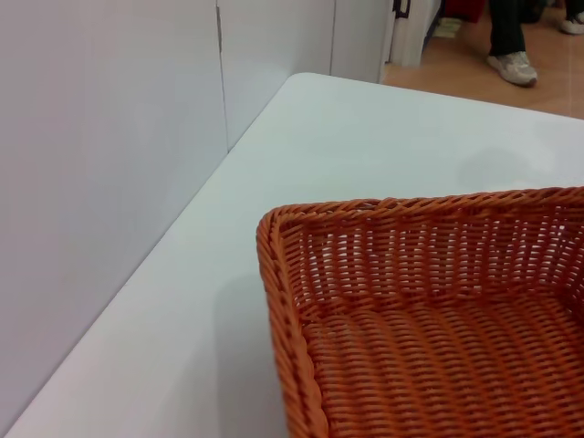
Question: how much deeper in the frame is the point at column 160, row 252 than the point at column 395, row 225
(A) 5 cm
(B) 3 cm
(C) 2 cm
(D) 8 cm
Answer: D

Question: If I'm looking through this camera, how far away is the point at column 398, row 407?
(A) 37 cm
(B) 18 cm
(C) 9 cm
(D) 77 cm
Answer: A

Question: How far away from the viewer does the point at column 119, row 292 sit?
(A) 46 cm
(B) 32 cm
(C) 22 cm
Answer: A

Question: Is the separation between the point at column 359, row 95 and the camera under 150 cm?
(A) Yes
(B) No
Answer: A

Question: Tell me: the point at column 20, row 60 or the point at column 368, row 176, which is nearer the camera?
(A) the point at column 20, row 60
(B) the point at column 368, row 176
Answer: A

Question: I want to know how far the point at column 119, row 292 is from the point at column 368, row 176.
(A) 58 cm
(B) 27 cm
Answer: B

